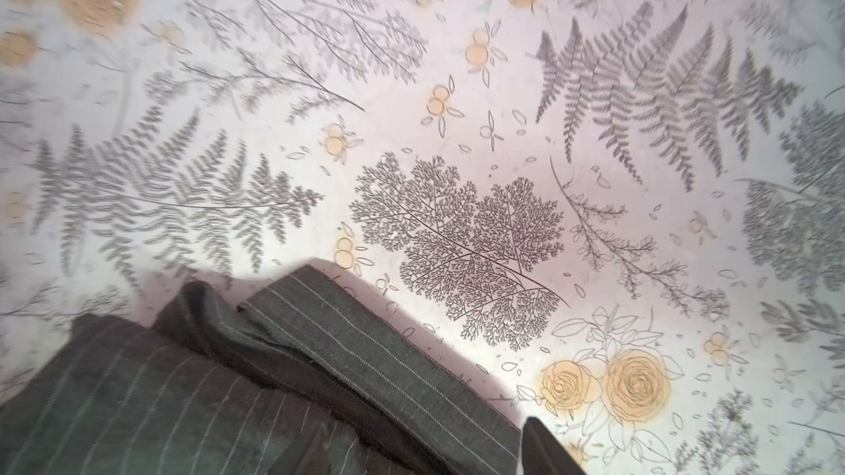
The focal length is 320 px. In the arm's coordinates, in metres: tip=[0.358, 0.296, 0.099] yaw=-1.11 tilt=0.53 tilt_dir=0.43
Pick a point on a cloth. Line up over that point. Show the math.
Cloth: pixel (145, 430)
Where the gripper would land: (418, 370)
Gap right in the picture ≈ -0.118 m
Gap up in the picture ≈ -0.014 m
Picture right, in the arm's axes = (cos(yaw), sin(yaw)) = (cos(-1.11), sin(-1.11)) = (0.445, -0.896)
Picture up, in the arm's axes = (-sin(yaw), cos(yaw)) = (0.896, 0.445)
Move = gap right * picture right + gap up * picture up = -0.118 * (0.445, -0.896) + (-0.014) * (0.896, 0.445) = (-0.065, 0.099) m
Goal = tip + move = (0.358, 0.296) + (-0.065, 0.099) = (0.293, 0.395) m
Length of the move = sqrt((-0.065)^2 + 0.099^2) = 0.118 m
Lined up before the move (within 0.02 m)? 0.118 >= 0.02, so no
